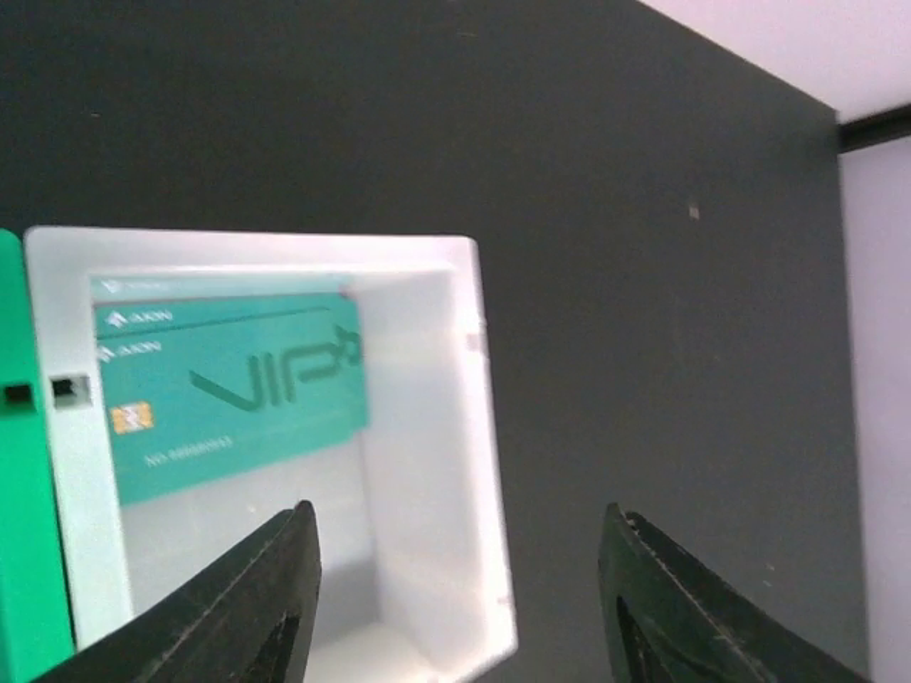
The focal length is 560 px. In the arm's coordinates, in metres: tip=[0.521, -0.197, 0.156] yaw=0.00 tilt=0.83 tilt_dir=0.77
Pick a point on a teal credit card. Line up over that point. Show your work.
Teal credit card: at (222, 387)
Where the gripper would land: (237, 464)
Error right in the picture ≈ -0.007 m
Error up in the picture ≈ 0.027 m
Picture right, in the arm's axes = (cos(yaw), sin(yaw)) = (cos(0.00), sin(0.00)) = (1.000, 0.000)
Picture up, in the arm's axes = (-sin(yaw), cos(yaw)) = (0.000, 1.000)
Move = error right * picture right + error up * picture up = -0.007 * (1.000, 0.000) + 0.027 * (0.000, 1.000) = (-0.007, 0.027) m
New position = tip + move = (0.521, -0.197) + (-0.007, 0.027) = (0.514, -0.170) m
Distance to move = sqrt((-0.007)^2 + 0.027^2) = 0.028 m
Already lined up (within 0.02 m)? 0.028 >= 0.02, so no
